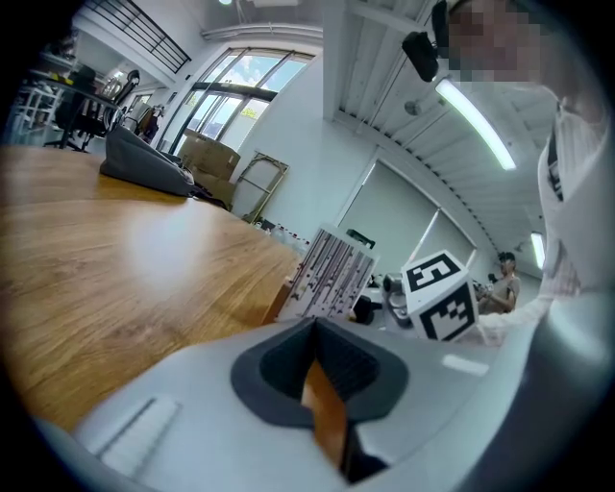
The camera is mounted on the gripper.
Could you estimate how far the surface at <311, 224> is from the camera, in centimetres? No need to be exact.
approx. 257 centimetres
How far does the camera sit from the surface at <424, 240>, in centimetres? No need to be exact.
approx. 266 centimetres
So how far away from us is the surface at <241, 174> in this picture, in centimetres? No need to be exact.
approx. 241 centimetres
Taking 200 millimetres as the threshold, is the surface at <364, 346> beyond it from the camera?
no
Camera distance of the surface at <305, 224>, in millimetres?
approx. 2564 millimetres
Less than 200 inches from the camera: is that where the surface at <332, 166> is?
yes
